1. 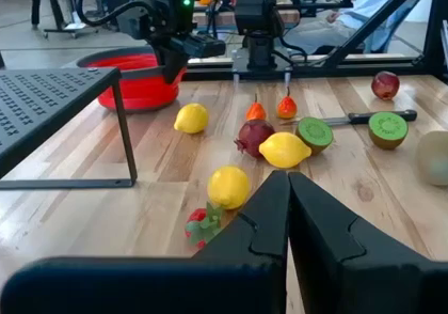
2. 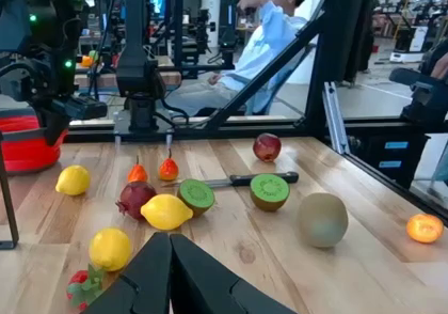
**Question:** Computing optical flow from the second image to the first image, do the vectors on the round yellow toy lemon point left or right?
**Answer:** right

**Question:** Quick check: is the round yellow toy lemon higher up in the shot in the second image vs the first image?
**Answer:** no

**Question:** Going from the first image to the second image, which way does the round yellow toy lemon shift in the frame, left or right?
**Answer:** left

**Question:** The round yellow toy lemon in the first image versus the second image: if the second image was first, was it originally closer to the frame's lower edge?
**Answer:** yes

